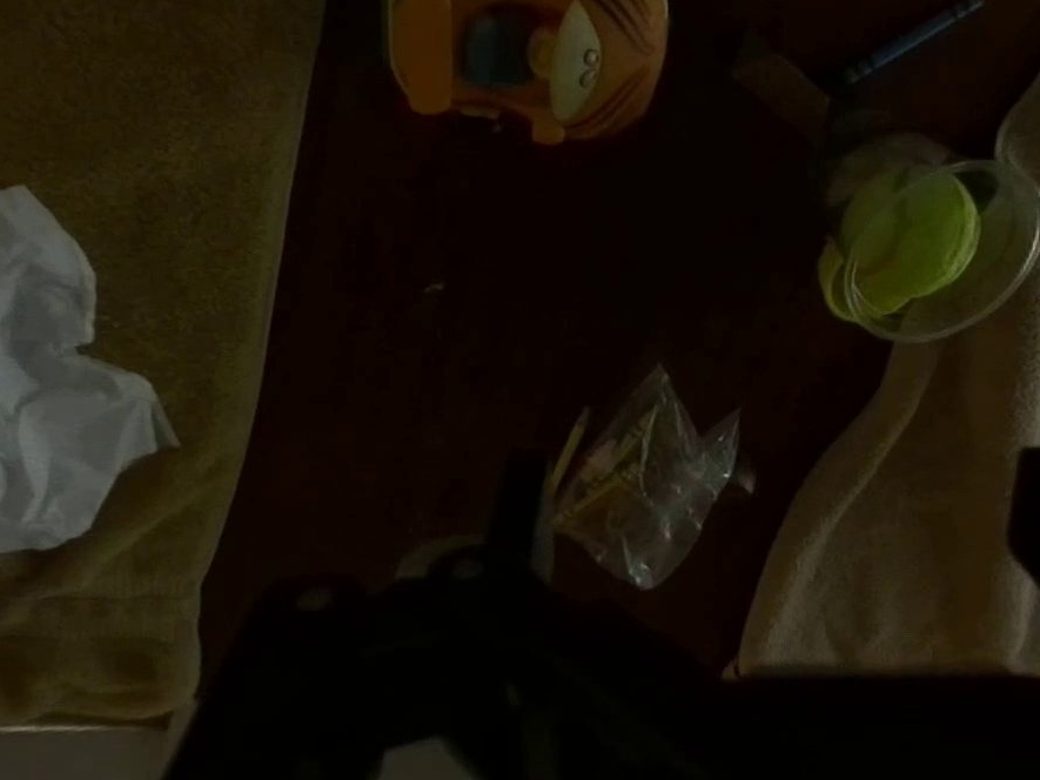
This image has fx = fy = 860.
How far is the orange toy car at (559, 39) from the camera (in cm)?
35.7
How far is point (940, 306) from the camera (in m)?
0.430
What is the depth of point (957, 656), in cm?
83.7
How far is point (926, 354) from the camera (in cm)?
57.1
